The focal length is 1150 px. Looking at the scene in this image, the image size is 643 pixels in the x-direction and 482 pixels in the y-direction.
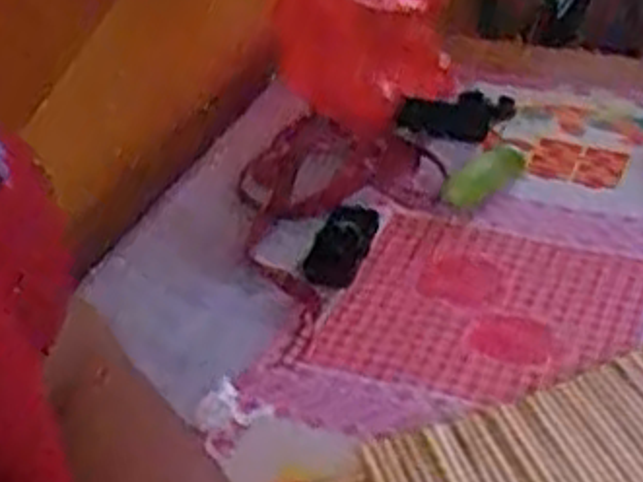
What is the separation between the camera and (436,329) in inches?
41.63

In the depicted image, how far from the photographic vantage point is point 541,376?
3.265 feet

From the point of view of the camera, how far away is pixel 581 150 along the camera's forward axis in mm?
1231

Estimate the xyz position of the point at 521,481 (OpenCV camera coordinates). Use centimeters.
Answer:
(15.3, 18.3, 88.5)

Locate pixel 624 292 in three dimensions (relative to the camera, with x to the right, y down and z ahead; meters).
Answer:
(0.274, 0.047, 1.035)

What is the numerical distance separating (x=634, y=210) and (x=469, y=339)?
22.3 centimetres

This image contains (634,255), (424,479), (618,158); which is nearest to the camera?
(424,479)

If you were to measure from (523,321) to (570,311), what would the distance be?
0.185 ft

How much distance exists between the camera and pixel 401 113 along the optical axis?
1267 millimetres

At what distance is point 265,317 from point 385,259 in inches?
5.67

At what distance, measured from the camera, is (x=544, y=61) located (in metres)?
1.403

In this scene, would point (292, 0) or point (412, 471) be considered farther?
point (292, 0)

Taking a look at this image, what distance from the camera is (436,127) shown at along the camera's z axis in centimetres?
123.5

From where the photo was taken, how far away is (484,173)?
118.2cm

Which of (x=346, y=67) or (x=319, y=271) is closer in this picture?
(x=319, y=271)

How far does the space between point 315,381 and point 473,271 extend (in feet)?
0.676

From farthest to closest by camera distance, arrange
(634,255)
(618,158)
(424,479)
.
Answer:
(618,158), (634,255), (424,479)

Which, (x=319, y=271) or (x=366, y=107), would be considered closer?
(x=319, y=271)

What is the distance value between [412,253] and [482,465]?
0.305m

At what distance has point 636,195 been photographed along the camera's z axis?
112.9 cm

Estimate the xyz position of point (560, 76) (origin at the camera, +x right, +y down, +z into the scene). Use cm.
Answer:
(28.9, -19.8, 137.5)

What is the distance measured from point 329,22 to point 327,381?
43.5cm

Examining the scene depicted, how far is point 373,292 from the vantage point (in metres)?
1.101
